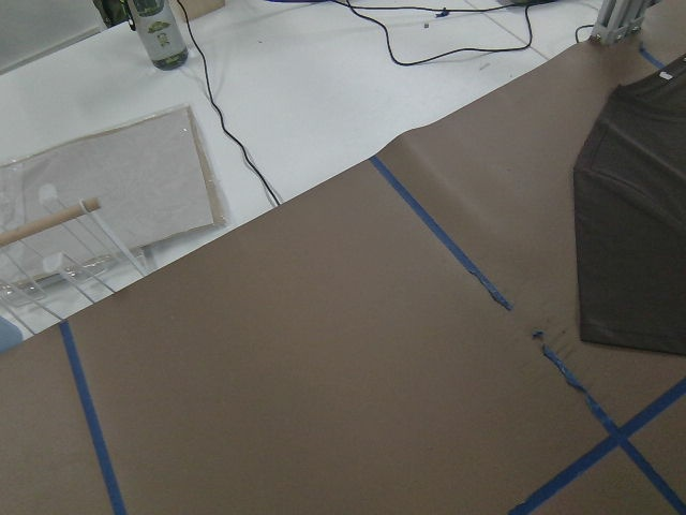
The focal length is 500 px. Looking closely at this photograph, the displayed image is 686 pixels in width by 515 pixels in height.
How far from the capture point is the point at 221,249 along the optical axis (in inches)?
22.84

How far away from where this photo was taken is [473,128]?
0.638 meters

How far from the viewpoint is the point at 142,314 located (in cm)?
54.7

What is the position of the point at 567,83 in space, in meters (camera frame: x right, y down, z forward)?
(0.298, -0.236, 0.662)

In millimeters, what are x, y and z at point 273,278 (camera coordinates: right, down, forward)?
(-77, 20, 553)

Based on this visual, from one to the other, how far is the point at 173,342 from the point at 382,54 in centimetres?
63.5

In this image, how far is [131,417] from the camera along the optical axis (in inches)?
19.24

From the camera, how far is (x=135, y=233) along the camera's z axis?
720mm

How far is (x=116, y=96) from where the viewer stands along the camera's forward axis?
2.951 ft

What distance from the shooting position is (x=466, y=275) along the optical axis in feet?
1.744

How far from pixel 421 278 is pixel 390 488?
0.210m

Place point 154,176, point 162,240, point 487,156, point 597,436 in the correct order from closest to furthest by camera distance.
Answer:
point 597,436
point 487,156
point 162,240
point 154,176

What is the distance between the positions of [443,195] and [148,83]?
626mm

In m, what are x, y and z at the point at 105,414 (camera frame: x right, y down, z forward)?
(-0.236, 0.153, 0.493)

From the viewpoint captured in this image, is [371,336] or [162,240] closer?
[371,336]

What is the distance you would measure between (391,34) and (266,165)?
0.367 metres

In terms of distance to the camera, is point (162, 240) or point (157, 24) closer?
point (162, 240)

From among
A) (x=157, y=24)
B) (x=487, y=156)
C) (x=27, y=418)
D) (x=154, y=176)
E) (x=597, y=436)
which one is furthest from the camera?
(x=157, y=24)

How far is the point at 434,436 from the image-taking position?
1.482ft

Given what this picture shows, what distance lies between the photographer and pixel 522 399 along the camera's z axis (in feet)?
1.510

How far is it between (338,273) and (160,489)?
0.270 metres

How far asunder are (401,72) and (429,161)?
0.319 metres
